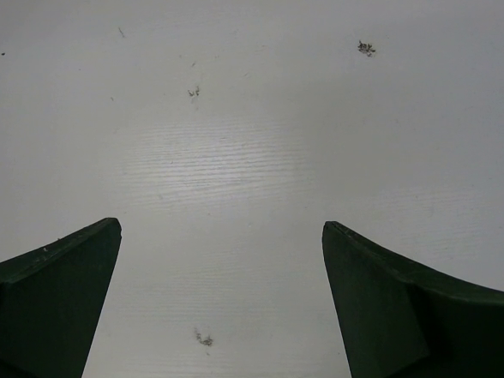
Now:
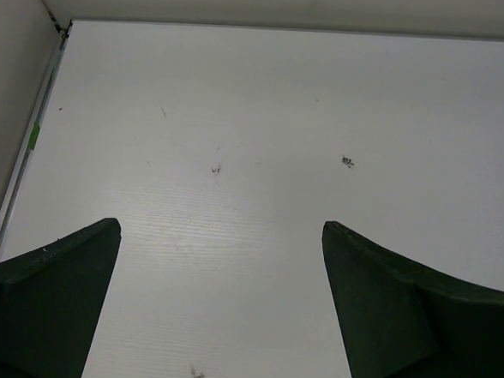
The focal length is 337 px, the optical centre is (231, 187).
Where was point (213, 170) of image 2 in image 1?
[190, 93]
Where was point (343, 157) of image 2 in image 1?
[359, 43]
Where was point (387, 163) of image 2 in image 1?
[423, 40]
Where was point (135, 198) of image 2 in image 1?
[104, 145]
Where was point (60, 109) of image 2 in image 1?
[3, 54]
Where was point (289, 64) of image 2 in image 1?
out of view
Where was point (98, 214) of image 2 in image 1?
[66, 172]
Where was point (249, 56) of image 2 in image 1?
out of view
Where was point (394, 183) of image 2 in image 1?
[435, 67]
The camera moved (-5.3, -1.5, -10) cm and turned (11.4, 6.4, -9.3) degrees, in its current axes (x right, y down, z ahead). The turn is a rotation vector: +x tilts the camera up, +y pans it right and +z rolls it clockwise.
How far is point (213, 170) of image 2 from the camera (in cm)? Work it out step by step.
Same point in image 1: (190, 93)
Lens distortion: small
Without the rotation = (190, 93) rotated by (-11.4, -6.4, 9.3) degrees = (164, 153)
Parallax in x = 164 − 213 = -49 px
Pixels from centre = 164 − 231 = -67 px
Depth = (focal length × move right − pixels from centre × move ahead) ÷ parallax = (337 × (-5.3) − (-67) × (-10)) ÷ (-49) = (-1786.1 − 670) ÷ (-49) = -2456.1 ÷ (-49) = 50.1 cm
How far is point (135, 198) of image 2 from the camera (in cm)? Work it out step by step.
Same point in image 1: (104, 145)
Lens distortion: small
Without the rotation = (104, 145) rotated by (-11.4, -6.4, 9.3) degrees = (64, 188)
Parallax in x = 64 − 135 = -71 px
Pixels from centre = 64 − 231 = -167 px
Depth = (focal length × move right − pixels from centre × move ahead) ÷ parallax = (337 × (-5.3) − (-167) × (-10)) ÷ (-71) = (-1786.1 − 1670) ÷ (-71) = -3456.1 ÷ (-71) = 48.7 cm
